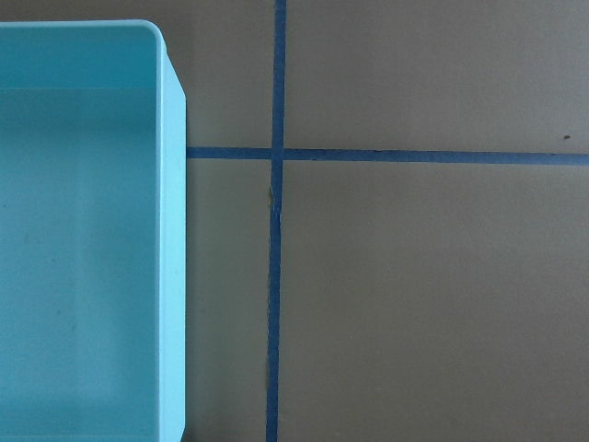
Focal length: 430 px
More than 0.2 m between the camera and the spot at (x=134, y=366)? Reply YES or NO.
YES.

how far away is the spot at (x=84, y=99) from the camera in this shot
Approx. 0.377 m.

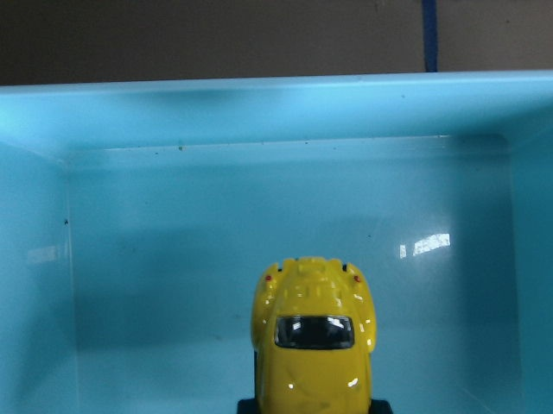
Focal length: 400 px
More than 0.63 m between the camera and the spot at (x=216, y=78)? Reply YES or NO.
NO.

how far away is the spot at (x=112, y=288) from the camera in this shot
Approx. 0.262 m.

